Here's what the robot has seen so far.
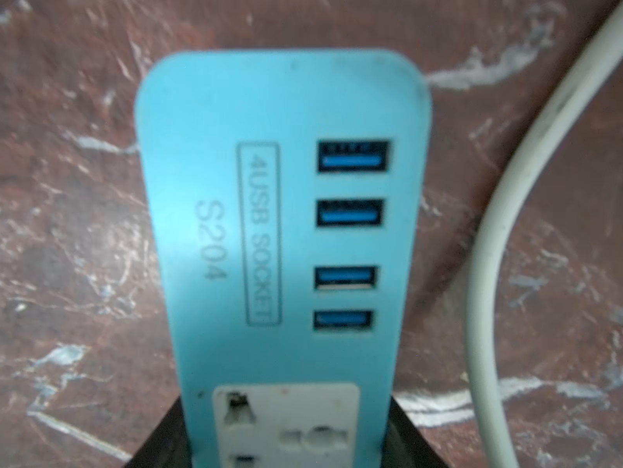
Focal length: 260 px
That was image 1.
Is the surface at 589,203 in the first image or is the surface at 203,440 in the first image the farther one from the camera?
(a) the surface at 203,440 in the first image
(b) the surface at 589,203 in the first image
(b) the surface at 589,203 in the first image
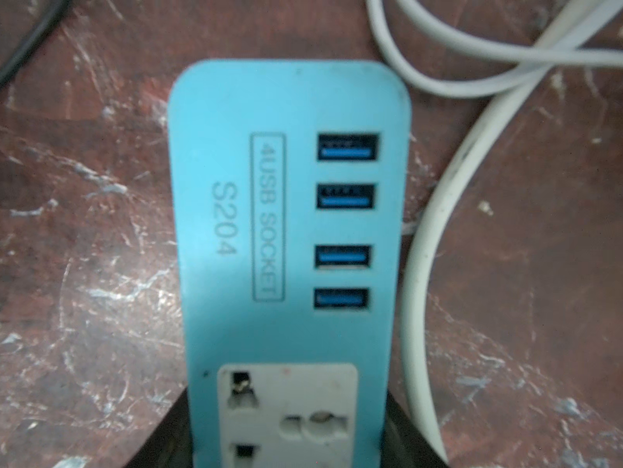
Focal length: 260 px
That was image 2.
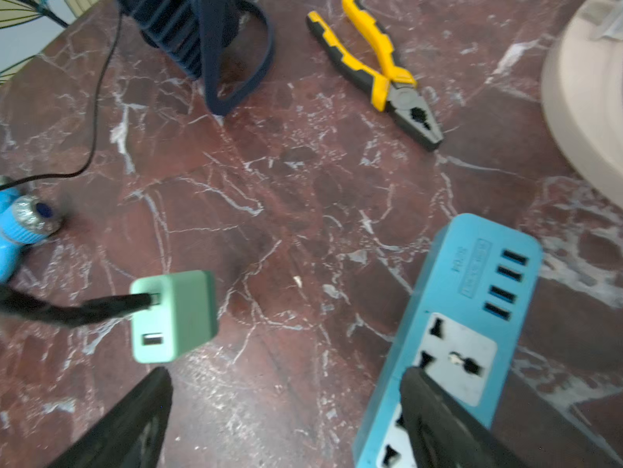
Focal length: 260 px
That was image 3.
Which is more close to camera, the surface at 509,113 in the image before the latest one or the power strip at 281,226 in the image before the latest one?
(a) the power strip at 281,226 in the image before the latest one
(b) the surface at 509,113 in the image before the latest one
(a) the power strip at 281,226 in the image before the latest one
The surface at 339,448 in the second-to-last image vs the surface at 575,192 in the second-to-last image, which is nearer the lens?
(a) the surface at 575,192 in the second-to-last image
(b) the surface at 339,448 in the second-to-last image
(b) the surface at 339,448 in the second-to-last image
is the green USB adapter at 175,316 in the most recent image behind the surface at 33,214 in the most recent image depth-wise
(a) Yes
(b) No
(b) No
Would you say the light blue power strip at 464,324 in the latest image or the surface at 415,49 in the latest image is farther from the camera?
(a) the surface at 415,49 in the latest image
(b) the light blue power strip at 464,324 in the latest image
(a) the surface at 415,49 in the latest image
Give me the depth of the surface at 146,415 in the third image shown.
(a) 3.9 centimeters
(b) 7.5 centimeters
(b) 7.5 centimeters
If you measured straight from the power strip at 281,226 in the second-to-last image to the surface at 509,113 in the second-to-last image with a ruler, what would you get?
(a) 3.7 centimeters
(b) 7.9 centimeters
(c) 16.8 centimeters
(b) 7.9 centimeters
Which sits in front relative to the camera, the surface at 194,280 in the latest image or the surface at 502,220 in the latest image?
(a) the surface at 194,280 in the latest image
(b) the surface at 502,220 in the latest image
(a) the surface at 194,280 in the latest image
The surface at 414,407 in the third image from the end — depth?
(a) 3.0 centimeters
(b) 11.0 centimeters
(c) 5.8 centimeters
(b) 11.0 centimeters
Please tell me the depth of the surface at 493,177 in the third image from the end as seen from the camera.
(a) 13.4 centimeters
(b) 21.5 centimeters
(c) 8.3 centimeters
(c) 8.3 centimeters
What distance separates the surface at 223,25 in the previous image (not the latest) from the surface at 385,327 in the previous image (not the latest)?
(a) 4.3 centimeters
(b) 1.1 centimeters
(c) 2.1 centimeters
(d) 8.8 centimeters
(d) 8.8 centimeters
